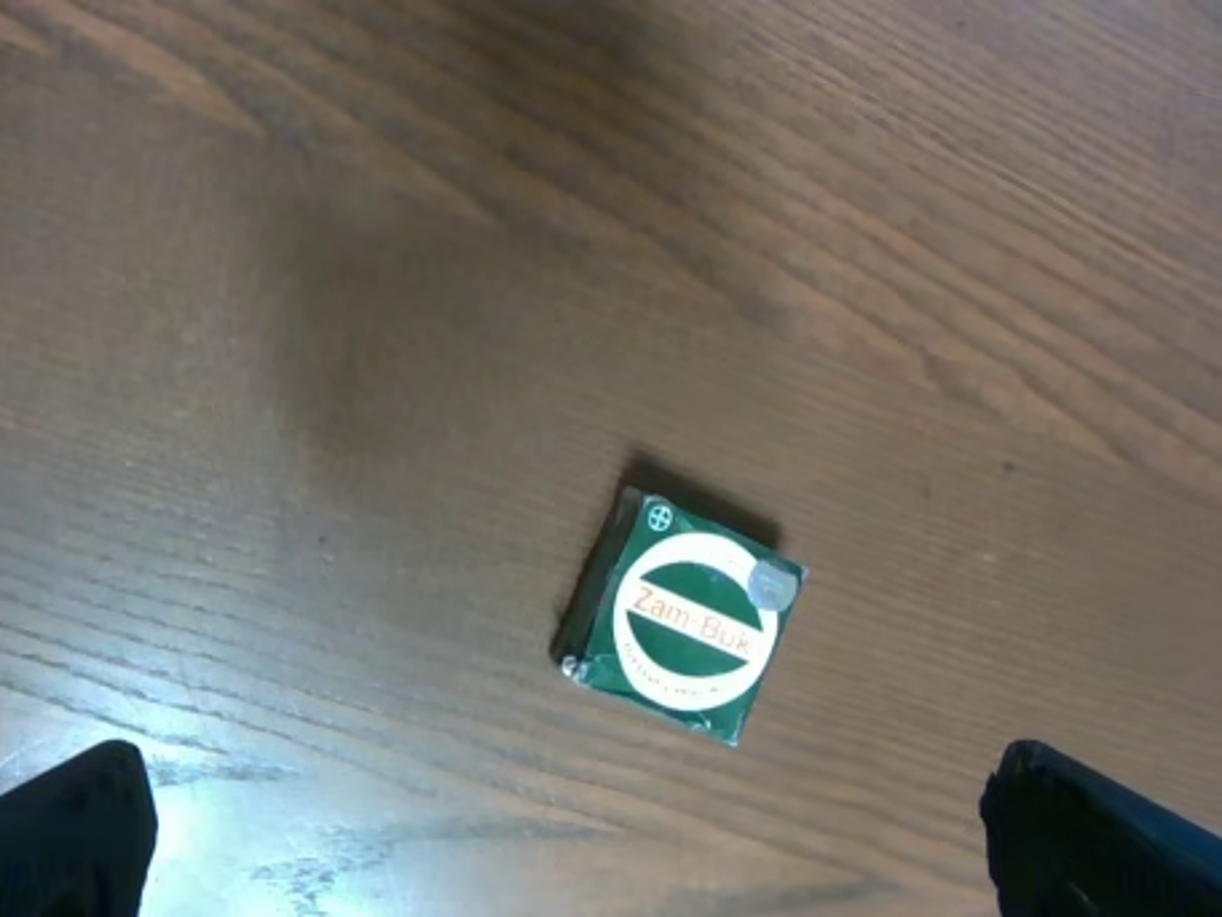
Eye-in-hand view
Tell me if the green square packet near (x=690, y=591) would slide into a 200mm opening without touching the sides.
yes

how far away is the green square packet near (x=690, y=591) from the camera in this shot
26.9cm.

